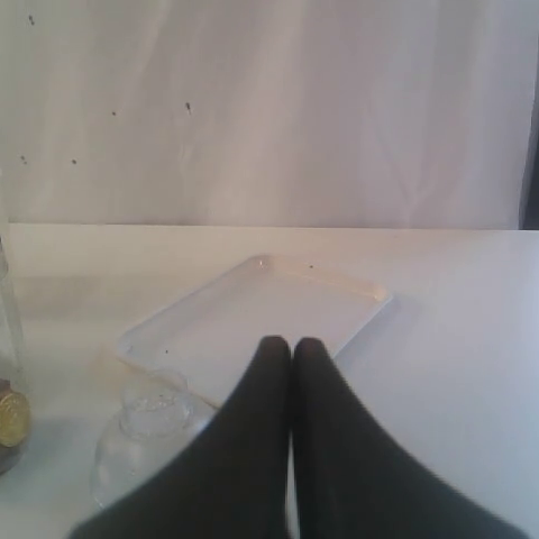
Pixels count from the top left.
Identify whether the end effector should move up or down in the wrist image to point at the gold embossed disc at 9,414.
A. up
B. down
B.
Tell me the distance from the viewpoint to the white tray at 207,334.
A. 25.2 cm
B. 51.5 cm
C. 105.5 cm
B.
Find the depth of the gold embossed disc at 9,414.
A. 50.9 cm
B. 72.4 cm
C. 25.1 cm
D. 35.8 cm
D.
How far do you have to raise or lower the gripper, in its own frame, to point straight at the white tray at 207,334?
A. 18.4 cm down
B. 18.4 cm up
A.
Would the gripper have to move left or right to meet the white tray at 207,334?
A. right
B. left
B.
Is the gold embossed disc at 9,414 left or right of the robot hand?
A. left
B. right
A.
